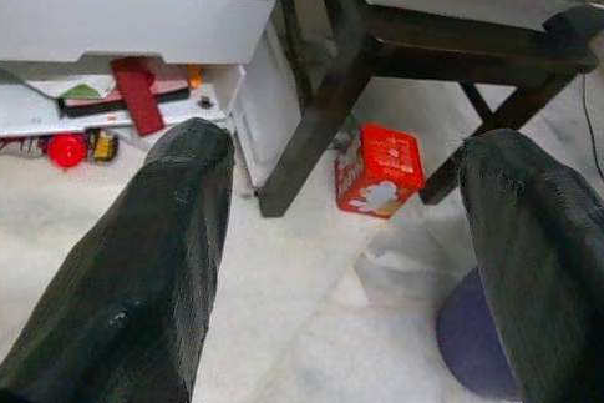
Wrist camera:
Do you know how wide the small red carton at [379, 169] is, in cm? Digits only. 16.6
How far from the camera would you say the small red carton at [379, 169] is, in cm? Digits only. 87.1
